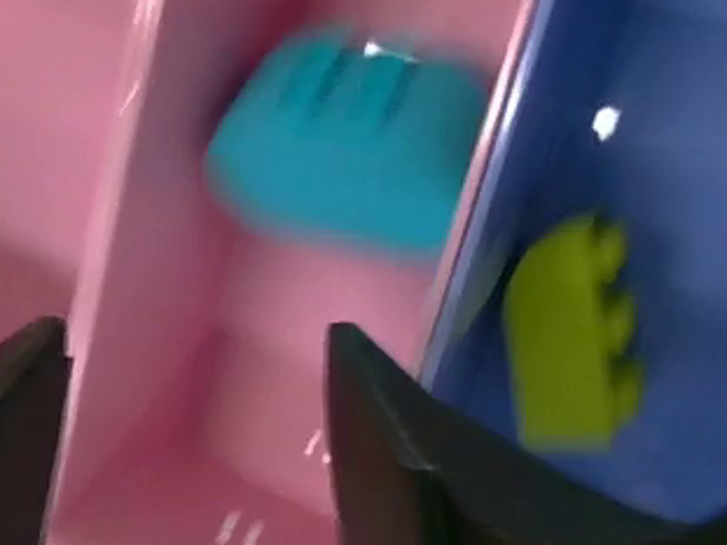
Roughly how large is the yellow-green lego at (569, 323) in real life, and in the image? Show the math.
Physical size ≈ 4.8 cm
Edges: (557, 228), (587, 451)
Size in pixels = √((587 − 557)² + (451 − 228)²) = 225 px
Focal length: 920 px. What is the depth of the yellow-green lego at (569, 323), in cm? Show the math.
Depth = focal length × physical size ÷ size in pixels = 920 × 4.8 ÷ 225 = 19.6 cm
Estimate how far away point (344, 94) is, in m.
0.207
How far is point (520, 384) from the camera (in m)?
0.201
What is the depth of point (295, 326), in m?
0.256
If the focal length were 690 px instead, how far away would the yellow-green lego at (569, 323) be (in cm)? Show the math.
Depth = focal length × physical size ÷ size in pixels = 690 × 4.8 ÷ 225 = 14.7 cm
